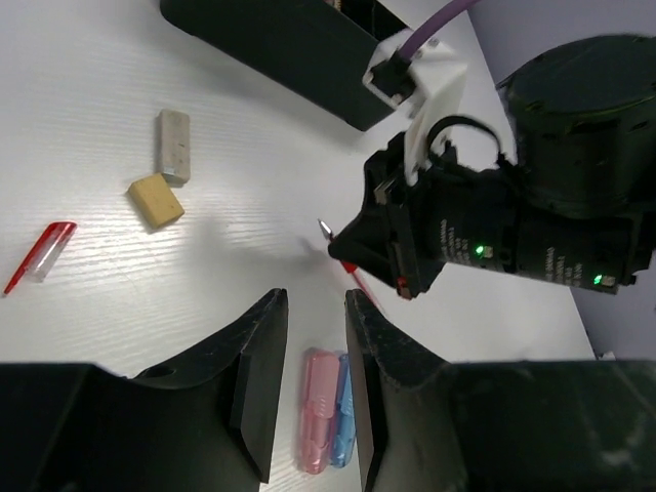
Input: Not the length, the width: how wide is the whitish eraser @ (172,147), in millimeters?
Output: 22 millimeters.
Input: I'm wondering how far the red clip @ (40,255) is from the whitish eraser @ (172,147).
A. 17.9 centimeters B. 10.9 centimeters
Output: B. 10.9 centimeters
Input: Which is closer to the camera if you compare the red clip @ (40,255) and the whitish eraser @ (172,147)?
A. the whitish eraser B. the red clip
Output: B. the red clip
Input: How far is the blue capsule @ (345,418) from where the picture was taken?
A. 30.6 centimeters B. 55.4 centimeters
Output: A. 30.6 centimeters
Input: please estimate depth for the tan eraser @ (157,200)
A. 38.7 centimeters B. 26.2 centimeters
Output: B. 26.2 centimeters
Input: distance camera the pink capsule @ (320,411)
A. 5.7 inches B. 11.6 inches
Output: B. 11.6 inches
